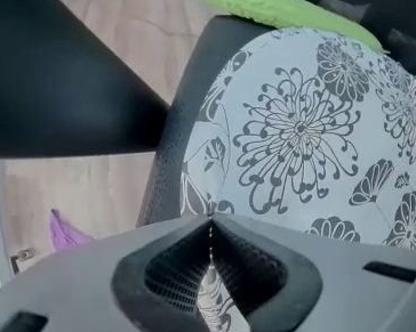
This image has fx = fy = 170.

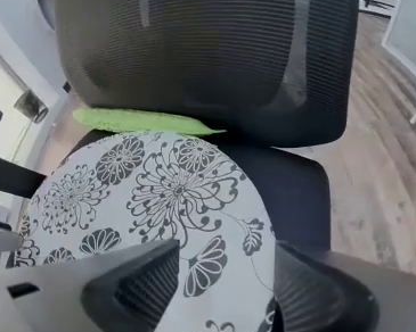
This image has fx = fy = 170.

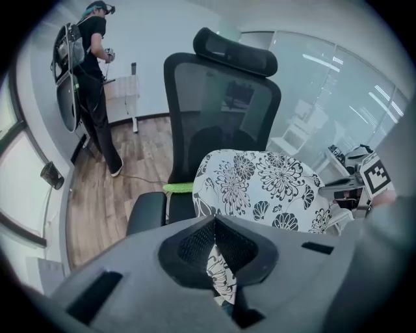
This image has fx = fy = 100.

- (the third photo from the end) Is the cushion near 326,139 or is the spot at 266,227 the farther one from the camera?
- Looks like the cushion near 326,139.
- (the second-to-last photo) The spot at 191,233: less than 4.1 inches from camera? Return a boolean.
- False
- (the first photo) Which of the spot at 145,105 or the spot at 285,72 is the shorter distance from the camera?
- The spot at 145,105, by the look of it.
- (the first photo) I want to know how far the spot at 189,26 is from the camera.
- Close to 24.5 inches.
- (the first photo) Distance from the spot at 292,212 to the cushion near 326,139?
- That's roughly 2.8 inches.
